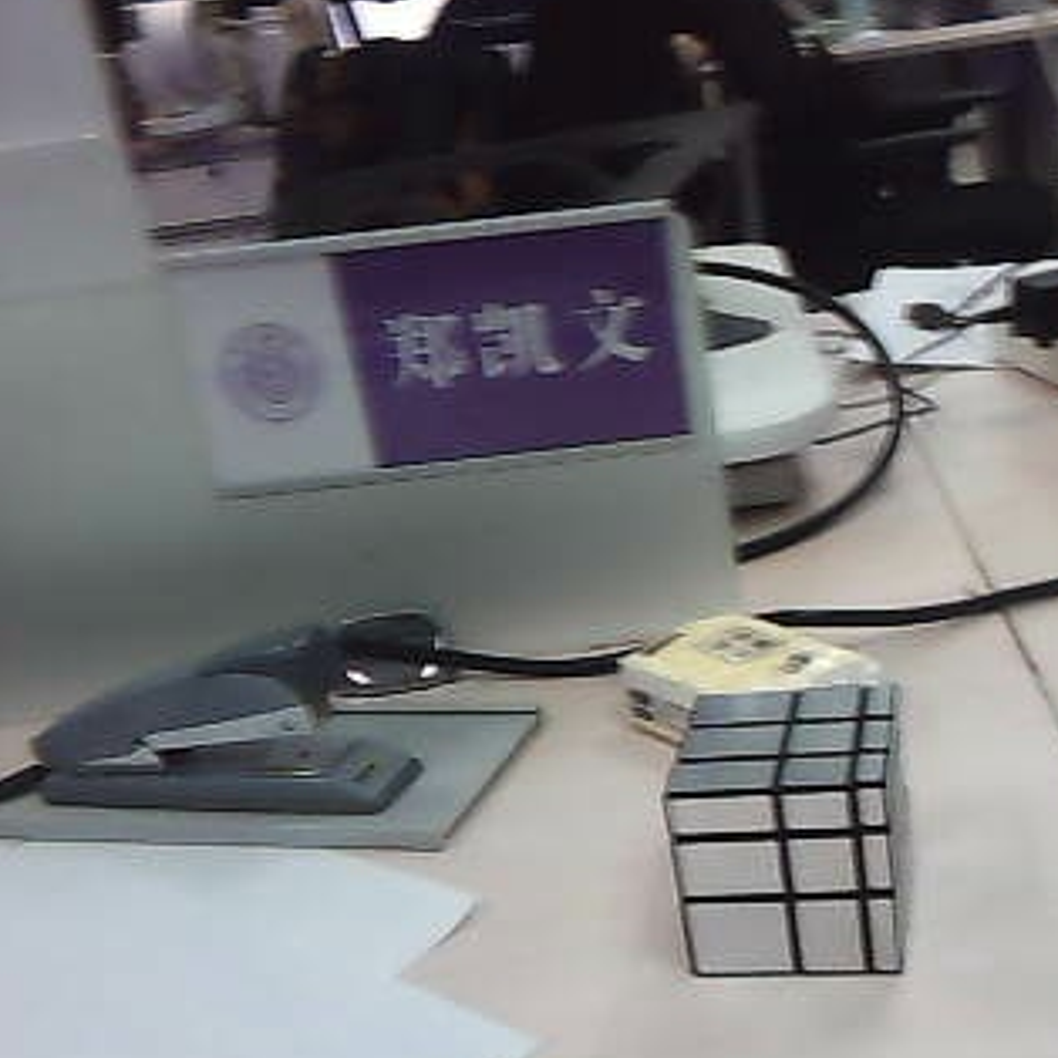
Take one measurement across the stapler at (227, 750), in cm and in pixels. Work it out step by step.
Real size ≈ 5.4 cm
Endpoints: (227, 651), (227, 810)
Apparent size = 810 - 651 = 159 px
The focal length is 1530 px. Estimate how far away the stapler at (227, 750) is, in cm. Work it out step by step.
Depth = focal length × real size / apparent size = 1530 × 5.4 / 159 = 52.0 cm
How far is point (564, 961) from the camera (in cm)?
42.6
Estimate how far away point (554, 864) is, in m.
0.474
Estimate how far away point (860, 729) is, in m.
0.405
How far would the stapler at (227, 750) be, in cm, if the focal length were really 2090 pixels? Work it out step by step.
Depth = focal length × real size / apparent size = 2090 × 5.4 / 159 = 71.0 cm
